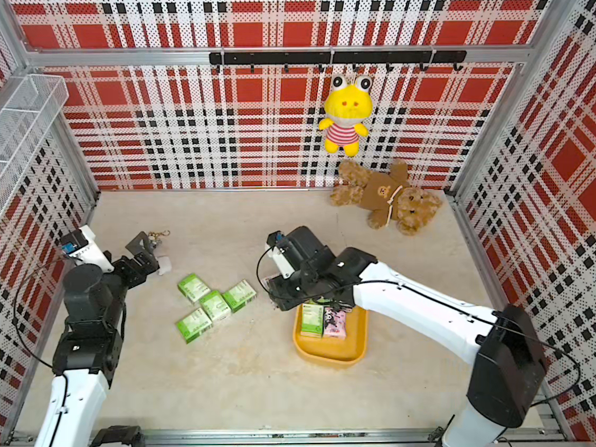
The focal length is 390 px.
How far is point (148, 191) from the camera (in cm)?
126.8
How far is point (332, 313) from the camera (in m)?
0.934
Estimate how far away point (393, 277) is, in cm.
56.0
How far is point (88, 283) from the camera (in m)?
0.558
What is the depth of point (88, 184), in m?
1.217
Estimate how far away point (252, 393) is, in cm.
85.5
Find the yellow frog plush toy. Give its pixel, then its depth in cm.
(343, 128), 100.3 cm
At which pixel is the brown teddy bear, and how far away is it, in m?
(389, 198), 1.113 m
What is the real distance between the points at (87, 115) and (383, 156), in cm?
87.3
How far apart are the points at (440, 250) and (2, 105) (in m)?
1.134
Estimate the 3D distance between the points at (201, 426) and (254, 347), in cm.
20.2
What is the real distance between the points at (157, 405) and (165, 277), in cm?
32.2
